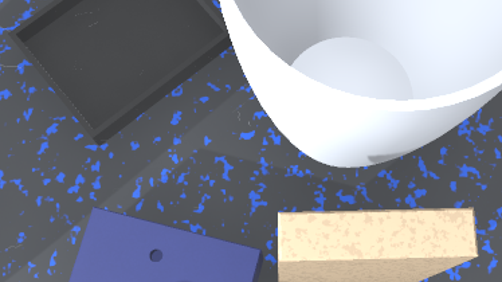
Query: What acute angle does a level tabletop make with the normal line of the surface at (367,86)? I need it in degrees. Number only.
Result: 90
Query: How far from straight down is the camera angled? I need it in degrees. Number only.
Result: 18
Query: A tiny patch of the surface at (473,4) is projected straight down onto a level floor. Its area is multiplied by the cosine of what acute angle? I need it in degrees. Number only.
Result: 81
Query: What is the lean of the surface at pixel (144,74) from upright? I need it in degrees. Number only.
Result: 90
